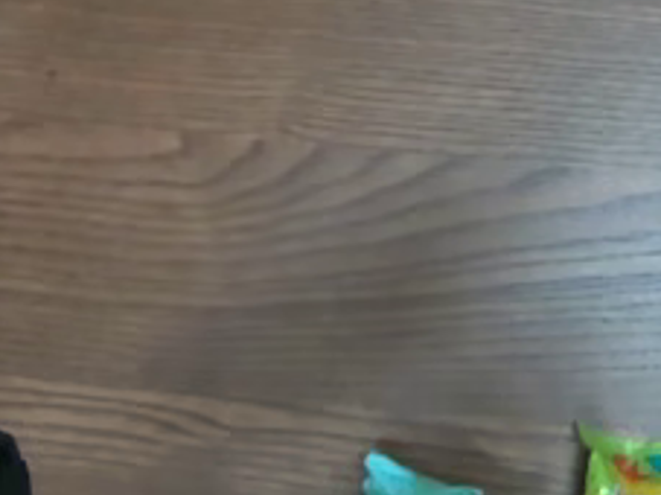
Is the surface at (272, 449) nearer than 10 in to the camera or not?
No

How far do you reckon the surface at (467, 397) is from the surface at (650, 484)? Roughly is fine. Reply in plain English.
Measured point to point, the surface at (467, 397) and the surface at (650, 484) are 4 in apart.

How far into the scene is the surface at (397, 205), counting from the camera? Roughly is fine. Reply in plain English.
The camera is separated from the surface at (397, 205) by 18 in.

